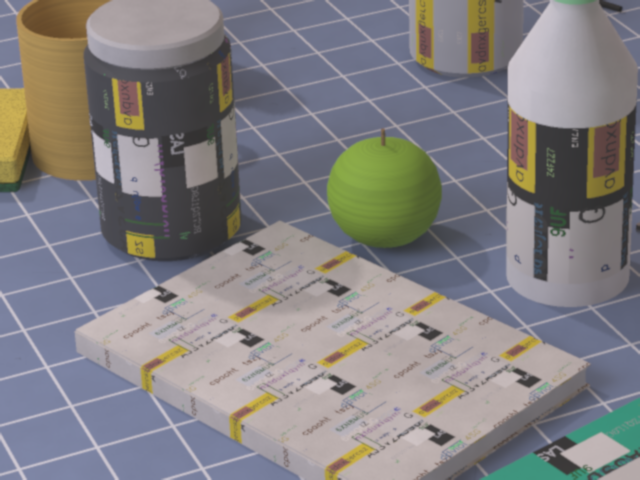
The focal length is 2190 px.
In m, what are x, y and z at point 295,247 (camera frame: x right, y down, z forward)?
(-0.014, 0.004, 1.256)

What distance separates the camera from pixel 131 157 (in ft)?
4.058

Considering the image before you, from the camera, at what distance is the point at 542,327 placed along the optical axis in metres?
1.199

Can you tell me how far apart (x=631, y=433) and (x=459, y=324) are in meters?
0.132

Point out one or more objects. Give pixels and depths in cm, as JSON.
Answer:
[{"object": "jar", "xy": [163, 127], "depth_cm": 122.4}]

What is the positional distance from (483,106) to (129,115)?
0.299m

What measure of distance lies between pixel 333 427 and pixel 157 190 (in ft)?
0.701

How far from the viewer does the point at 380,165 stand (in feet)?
4.086

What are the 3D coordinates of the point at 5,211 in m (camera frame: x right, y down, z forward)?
(-0.192, -0.017, 1.333)

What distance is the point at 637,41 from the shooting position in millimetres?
1509

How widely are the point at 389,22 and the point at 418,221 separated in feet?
1.085

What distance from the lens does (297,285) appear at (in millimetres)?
1219

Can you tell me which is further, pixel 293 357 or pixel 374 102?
pixel 374 102

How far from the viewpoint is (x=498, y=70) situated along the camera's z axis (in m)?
1.471

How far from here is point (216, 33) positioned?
4.016ft

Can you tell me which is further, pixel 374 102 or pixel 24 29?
pixel 374 102

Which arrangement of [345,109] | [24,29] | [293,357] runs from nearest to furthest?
[293,357], [24,29], [345,109]

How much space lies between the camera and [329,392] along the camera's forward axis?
1.127 meters
